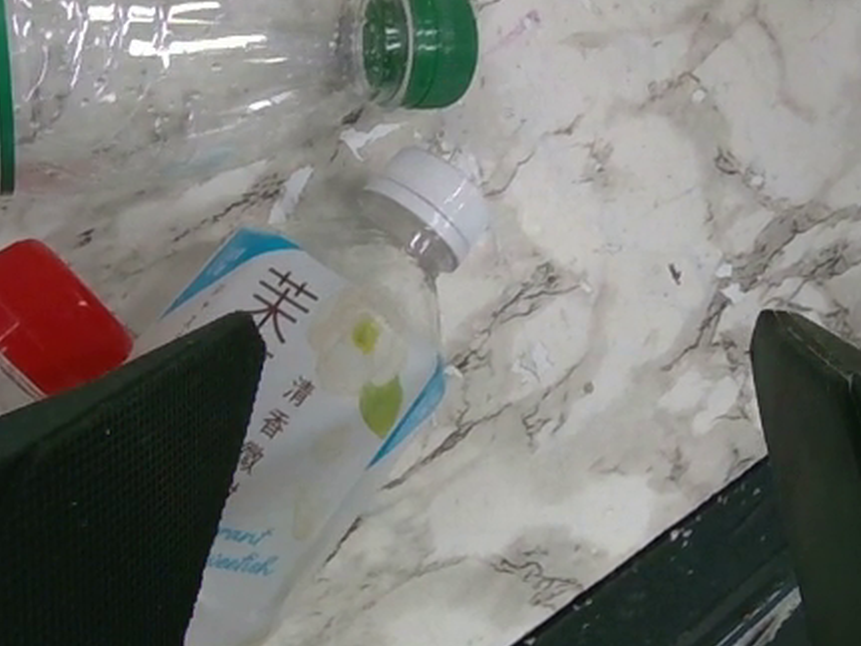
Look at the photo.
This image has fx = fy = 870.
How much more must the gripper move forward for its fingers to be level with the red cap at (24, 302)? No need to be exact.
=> About 0.01 m
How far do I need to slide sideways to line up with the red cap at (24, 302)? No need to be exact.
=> Left 0.09 m
